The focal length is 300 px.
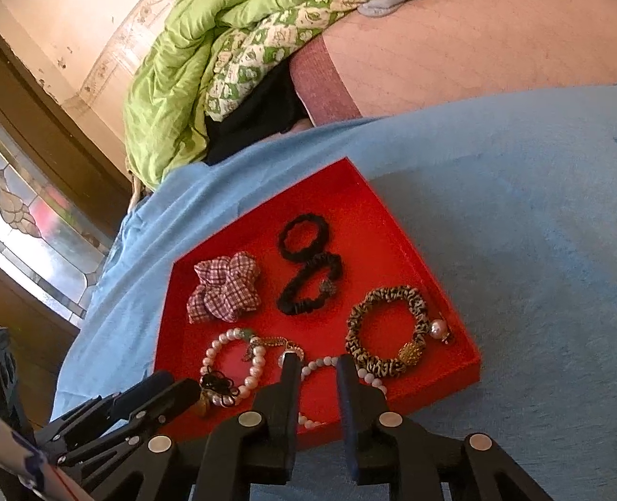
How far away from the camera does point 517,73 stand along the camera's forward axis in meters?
0.300

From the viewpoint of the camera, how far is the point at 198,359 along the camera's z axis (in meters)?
0.249

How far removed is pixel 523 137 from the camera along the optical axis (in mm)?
231

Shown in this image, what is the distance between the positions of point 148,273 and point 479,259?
440 millimetres

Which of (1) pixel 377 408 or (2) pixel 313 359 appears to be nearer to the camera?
(1) pixel 377 408

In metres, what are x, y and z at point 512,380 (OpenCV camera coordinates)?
(0.110, 0.066, 0.119)

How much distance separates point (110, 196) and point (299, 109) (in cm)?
86.4

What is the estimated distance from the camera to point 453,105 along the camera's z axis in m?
0.348

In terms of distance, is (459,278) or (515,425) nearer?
(515,425)

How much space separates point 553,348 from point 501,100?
1.137 ft

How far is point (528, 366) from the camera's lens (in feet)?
0.387

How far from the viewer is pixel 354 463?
0.201 feet

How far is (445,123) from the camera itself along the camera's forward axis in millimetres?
317

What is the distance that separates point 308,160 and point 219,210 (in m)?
0.156

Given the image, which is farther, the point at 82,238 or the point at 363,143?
the point at 82,238

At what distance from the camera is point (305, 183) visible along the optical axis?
0.992 feet

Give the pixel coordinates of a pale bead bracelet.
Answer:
[372,380]

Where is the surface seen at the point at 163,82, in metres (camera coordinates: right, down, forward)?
(-0.310, -0.370, 0.505)
